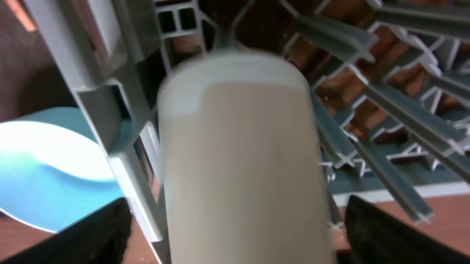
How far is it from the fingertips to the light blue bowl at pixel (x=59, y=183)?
The gap is 217 mm.

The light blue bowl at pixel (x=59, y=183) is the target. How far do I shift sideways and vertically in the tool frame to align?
Move 169 mm left and 71 mm down.

